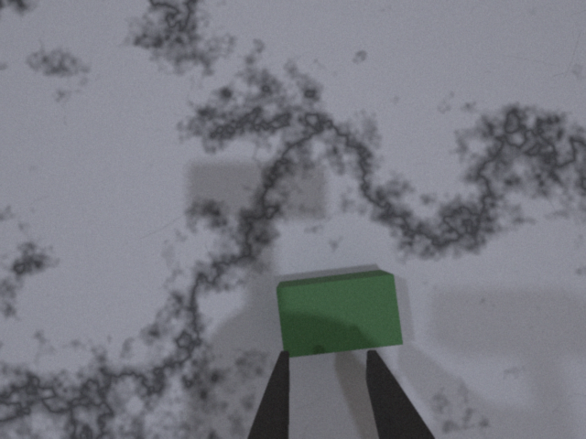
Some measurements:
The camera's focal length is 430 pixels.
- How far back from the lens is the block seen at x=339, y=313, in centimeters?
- around 16.6 centimeters
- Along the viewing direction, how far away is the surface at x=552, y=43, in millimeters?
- around 197 millimeters
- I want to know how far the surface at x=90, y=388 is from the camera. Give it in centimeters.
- around 19.5 centimeters
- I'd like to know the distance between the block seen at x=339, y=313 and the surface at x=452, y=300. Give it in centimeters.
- around 6.0 centimeters
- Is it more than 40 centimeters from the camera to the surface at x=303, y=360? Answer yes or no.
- no
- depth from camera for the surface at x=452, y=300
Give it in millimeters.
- around 193 millimeters
